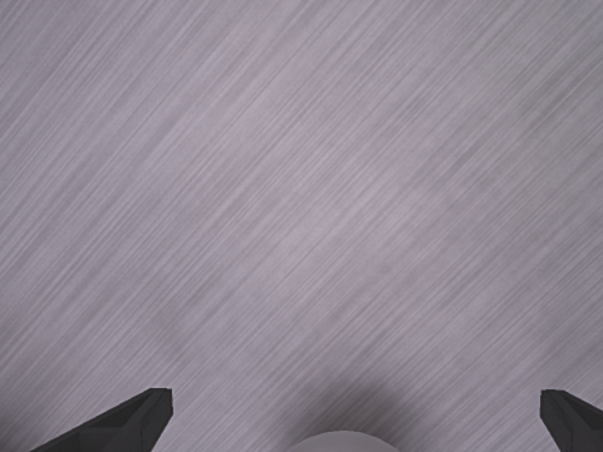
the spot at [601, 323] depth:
144 millimeters
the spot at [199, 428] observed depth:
162 millimeters
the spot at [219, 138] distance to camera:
148 millimeters
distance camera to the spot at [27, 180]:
156 millimeters
